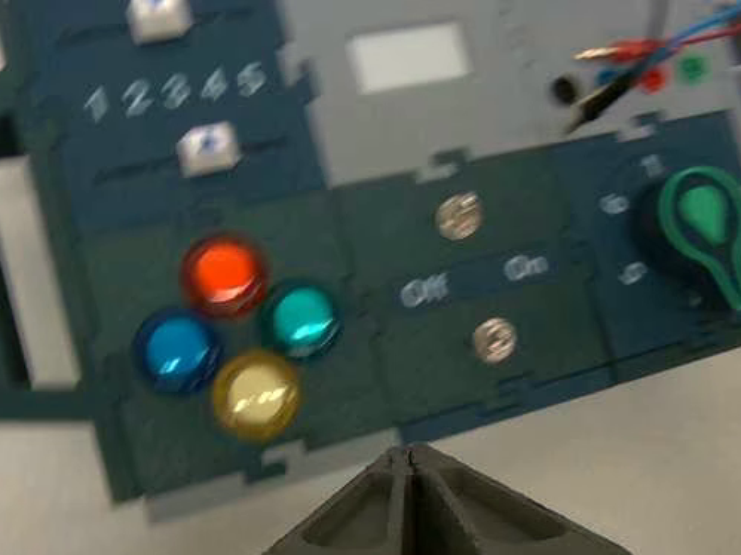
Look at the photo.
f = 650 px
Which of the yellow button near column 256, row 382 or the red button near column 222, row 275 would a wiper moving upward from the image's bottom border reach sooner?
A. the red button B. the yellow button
B

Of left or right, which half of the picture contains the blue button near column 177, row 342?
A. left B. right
A

